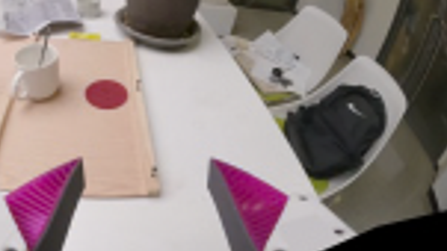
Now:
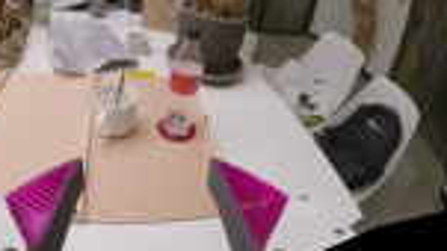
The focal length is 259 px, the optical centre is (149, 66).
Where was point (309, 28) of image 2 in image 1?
[295, 4]
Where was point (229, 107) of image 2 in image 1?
[175, 74]
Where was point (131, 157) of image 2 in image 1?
[49, 123]
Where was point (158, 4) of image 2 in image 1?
out of view
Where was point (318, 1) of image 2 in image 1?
out of view
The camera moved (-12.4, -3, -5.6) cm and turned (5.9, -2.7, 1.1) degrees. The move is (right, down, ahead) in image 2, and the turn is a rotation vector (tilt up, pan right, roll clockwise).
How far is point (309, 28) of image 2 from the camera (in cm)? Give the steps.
In image 1: (295, 4)
Lens distortion: too large to triangulate
Depth by eye ~ 376.6 cm
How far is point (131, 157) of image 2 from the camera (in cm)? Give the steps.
In image 1: (49, 123)
Lens distortion: too large to triangulate
Depth by eye ~ 49.2 cm
